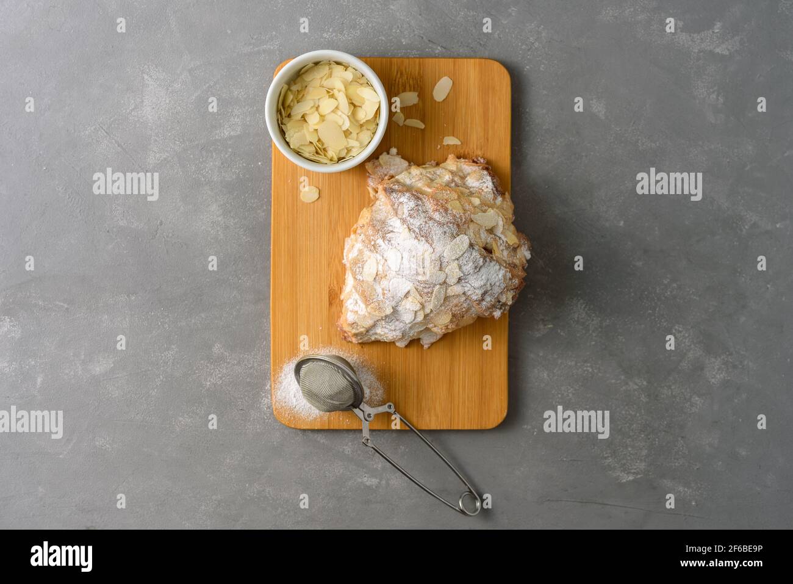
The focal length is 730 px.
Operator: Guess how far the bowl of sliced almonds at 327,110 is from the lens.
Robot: 458 mm
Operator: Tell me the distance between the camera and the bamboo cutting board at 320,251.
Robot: 495 mm
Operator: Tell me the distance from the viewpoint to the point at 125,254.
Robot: 519 mm
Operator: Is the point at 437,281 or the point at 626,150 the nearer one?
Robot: the point at 437,281
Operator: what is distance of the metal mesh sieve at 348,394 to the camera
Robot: 472 mm
